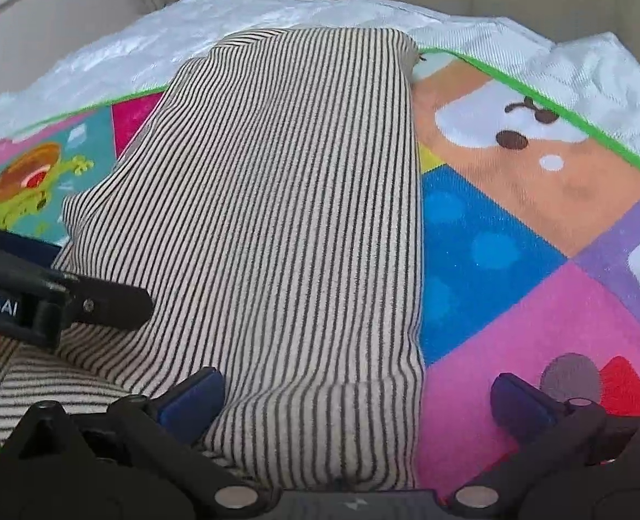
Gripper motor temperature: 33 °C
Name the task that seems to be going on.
Handling or folding striped cloth.

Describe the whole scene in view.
A piece of black-and-white striped fabric lies on a brightly coloured mat with cartoon pictures and a green edge. Black gripper parts with dark blue pads reach in from the bottom and left of the view. White quilted-looking material lies behind the mat.

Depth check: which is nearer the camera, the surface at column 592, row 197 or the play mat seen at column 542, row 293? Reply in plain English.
The surface at column 592, row 197 and the play mat seen at column 542, row 293 differ in depth, and the closer of them is the play mat seen at column 542, row 293.

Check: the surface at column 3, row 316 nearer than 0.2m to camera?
yes

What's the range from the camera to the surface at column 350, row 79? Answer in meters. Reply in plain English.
The surface at column 350, row 79 lies at roughly 0.224m from the camera.

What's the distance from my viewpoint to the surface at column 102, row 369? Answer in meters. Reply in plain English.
Looking through the camera, the surface at column 102, row 369 is about 0.148m away.

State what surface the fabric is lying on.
It is lying on a colourful mat printed with cartoon designs.

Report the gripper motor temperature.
33 °C

